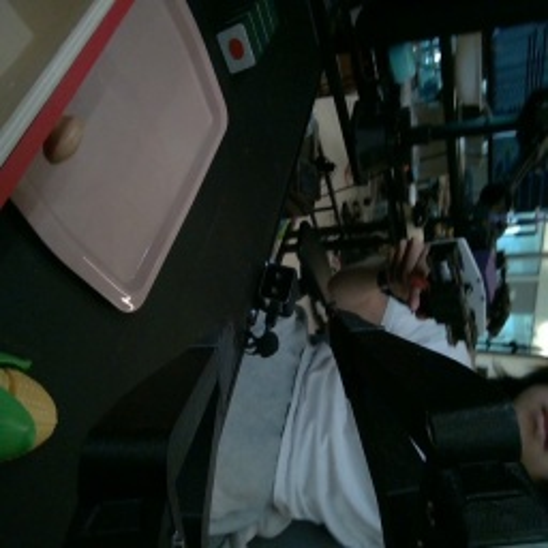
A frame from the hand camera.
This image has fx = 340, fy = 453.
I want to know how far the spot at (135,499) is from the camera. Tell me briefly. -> The depth is 2.7 in.
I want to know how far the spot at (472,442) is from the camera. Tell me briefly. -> The depth is 2.8 in.
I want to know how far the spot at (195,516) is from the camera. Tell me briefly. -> The depth is 3.9 in.
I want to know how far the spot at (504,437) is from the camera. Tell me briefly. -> The depth is 2.8 in.
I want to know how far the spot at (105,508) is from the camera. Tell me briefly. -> The depth is 2.7 in.
